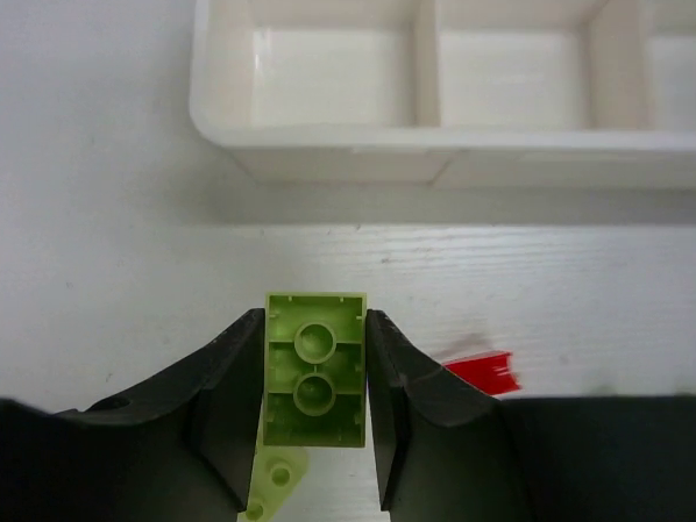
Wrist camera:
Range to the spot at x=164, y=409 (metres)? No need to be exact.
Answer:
0.07 metres
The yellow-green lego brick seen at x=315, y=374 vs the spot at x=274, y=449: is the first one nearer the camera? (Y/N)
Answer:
Y
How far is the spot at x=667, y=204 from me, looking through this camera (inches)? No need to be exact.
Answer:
9 inches
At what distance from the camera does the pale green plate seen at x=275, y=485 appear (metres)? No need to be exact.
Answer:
0.17 metres
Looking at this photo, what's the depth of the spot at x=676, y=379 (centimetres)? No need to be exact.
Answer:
21 centimetres
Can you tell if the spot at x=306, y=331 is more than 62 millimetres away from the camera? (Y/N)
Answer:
Y
